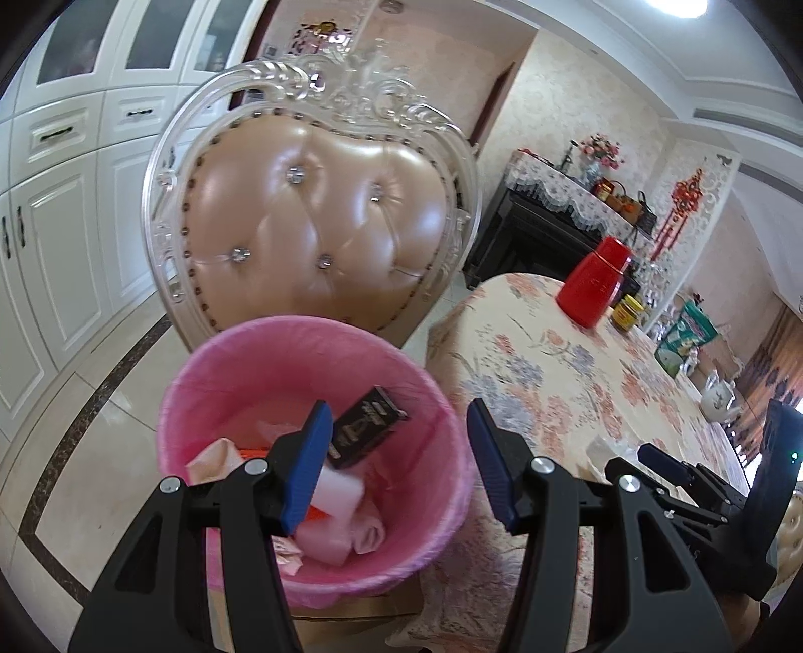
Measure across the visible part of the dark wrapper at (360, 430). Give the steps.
Actual size: about 4.4 cm
Opposite edges: (344, 412), (376, 448)
Size in pixels = sqrt((376 - 344)^2 + (448 - 412)^2) = 48 px
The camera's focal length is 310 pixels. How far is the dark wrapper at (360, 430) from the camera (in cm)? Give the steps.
Distance from the camera = focal length * actual size / size in pixels = 310 * 4.4 / 48 = 28.4 cm
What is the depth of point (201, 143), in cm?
27.0
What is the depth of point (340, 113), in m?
0.36
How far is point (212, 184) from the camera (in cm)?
30.0
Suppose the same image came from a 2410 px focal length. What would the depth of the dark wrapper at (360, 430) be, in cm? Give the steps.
Distance from the camera = focal length * actual size / size in pixels = 2410 * 4.4 / 48 = 220.9 cm
